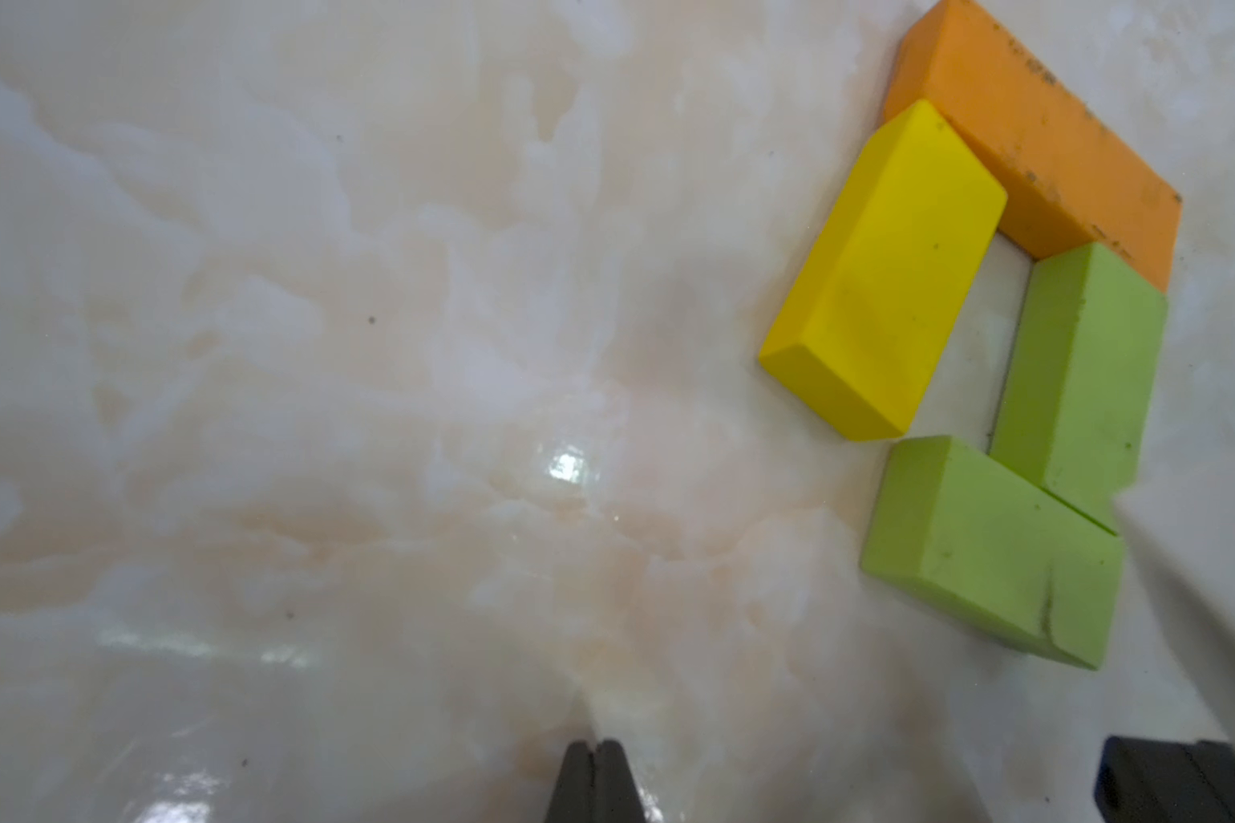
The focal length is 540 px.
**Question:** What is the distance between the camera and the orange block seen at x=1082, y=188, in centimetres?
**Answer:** about 12.7 cm

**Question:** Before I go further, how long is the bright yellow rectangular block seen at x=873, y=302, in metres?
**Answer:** about 0.062 m

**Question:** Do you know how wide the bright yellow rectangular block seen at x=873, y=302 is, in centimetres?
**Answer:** about 3.2 cm

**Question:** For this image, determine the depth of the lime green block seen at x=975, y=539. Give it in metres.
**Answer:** about 0.111 m

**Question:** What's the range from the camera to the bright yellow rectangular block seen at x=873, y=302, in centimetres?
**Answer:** about 10.4 cm

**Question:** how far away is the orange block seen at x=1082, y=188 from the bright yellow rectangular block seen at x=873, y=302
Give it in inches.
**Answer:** about 2.8 in

